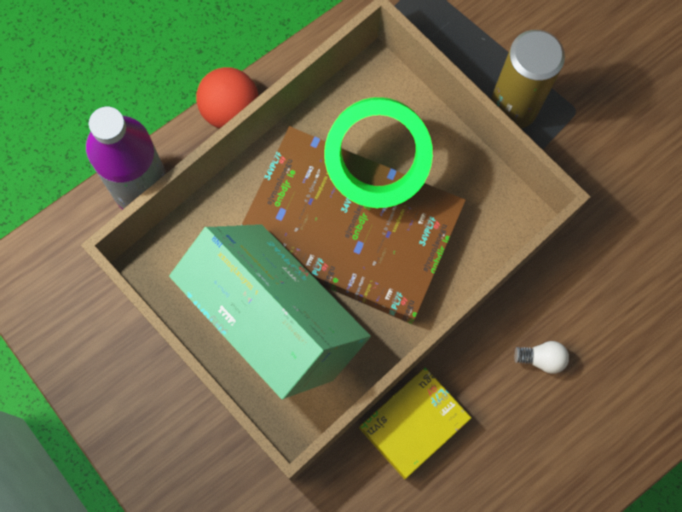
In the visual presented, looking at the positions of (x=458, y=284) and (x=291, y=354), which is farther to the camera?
(x=458, y=284)

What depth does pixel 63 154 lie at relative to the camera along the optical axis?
1814 mm

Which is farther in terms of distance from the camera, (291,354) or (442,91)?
(442,91)

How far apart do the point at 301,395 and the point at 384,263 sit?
0.16 metres

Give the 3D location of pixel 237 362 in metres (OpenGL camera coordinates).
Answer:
(-0.105, -0.107, -1.021)

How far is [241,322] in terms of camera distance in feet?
2.97

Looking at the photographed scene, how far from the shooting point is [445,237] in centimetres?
102.6

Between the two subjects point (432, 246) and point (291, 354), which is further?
point (432, 246)

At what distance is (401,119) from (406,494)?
1.203 ft

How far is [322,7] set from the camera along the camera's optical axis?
1.90m

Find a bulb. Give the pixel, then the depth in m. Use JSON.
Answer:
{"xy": [544, 357], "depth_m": 1.002}

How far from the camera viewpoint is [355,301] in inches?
40.89

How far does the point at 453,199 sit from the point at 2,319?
1.567 ft

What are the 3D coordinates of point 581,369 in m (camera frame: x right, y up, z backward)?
(0.245, -0.116, -1.028)

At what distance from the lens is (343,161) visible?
1023mm

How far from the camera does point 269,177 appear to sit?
104.0 centimetres

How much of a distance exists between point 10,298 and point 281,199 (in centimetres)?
29.7

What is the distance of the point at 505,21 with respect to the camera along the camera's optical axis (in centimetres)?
112.8
